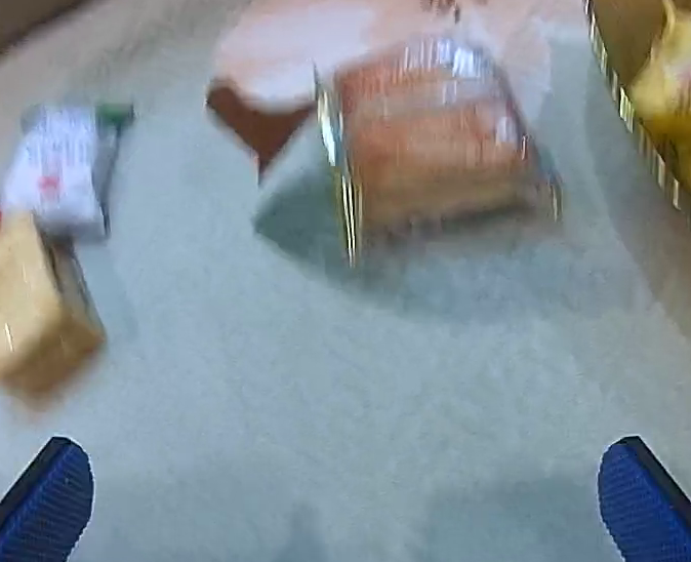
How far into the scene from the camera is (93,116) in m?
0.301

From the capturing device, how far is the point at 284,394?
238 mm

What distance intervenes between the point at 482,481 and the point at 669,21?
164mm

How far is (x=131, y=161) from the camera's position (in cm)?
30.4

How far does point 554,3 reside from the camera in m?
0.263

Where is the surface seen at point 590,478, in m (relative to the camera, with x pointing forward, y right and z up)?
(0.192, 0.081, -0.065)

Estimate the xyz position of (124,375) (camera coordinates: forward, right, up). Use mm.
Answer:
(262, -96, -41)

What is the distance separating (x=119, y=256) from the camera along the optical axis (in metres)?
0.286

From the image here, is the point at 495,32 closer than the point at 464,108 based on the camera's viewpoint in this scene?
No

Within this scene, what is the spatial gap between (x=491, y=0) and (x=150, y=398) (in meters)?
0.237

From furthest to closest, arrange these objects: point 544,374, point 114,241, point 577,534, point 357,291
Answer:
point 114,241, point 357,291, point 544,374, point 577,534

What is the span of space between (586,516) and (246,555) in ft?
0.403

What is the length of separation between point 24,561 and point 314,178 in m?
0.206

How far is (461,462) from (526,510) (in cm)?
2.8

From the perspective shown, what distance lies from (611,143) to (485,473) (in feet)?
0.440

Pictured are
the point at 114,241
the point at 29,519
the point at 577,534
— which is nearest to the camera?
the point at 29,519

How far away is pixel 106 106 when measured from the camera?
31.0 centimetres

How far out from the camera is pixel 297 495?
0.223 meters

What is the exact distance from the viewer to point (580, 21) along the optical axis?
0.837 ft

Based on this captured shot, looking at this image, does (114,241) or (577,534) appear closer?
(577,534)

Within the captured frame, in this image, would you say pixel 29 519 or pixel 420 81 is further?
pixel 420 81

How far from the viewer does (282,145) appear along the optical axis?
27.7 cm

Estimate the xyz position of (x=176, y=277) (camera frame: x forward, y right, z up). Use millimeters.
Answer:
(271, -74, 1)
